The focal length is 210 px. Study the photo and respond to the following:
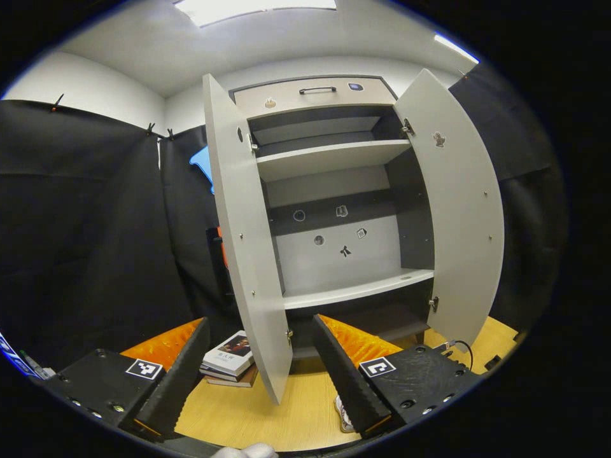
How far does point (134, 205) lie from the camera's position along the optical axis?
2.357ft

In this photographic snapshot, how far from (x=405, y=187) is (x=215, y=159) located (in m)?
0.591

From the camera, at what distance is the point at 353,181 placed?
71.0cm

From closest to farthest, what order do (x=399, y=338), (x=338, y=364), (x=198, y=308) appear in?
(x=338, y=364) < (x=399, y=338) < (x=198, y=308)

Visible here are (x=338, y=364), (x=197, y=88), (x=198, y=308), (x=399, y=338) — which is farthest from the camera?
(x=197, y=88)

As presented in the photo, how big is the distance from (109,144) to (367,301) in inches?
58.13

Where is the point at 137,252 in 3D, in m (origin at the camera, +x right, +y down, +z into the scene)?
(-0.747, 0.119, 0.680)

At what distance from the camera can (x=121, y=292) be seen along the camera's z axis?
541 mm

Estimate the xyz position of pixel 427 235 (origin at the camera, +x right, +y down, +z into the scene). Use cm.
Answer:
(37.1, 2.0, 53.6)

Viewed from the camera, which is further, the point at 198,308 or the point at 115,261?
the point at 198,308

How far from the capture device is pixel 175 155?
3.076 ft

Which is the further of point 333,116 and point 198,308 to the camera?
point 198,308

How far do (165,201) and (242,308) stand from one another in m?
1.012

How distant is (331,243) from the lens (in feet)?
2.303

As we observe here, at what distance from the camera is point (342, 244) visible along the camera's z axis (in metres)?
0.702

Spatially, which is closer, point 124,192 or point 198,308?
point 124,192

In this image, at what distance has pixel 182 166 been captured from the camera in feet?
3.086

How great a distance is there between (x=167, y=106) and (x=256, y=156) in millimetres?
1930

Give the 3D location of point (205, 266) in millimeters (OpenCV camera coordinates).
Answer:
(-503, 218, 926)

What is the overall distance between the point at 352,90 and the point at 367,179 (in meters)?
0.366

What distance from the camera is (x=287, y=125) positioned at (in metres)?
0.592

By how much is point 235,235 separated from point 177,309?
882mm

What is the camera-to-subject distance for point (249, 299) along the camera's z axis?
25.8 cm
